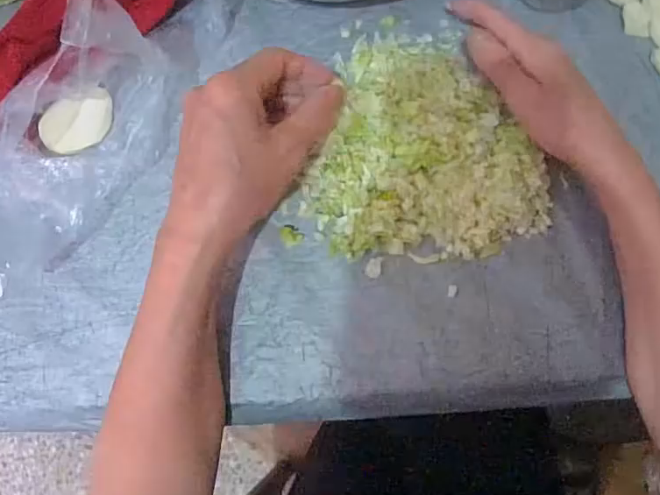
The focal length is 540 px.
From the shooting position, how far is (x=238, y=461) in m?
1.021

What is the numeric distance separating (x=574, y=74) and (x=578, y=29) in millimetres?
123

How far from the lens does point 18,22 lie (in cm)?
37.7

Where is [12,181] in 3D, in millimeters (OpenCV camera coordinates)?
(-229, -57, 345)

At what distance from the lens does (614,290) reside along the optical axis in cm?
35.0

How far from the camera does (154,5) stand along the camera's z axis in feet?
1.292

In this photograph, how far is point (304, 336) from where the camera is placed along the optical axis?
35.5 centimetres

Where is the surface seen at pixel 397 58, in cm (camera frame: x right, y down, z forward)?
(5.1, -14.1, 38.1)

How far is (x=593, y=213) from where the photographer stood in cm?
36.4

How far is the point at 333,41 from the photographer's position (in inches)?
15.83

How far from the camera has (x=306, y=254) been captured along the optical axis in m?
0.367

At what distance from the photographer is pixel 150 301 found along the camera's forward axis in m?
0.290

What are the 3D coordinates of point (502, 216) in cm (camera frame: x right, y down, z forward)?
(11.6, -2.4, 35.3)
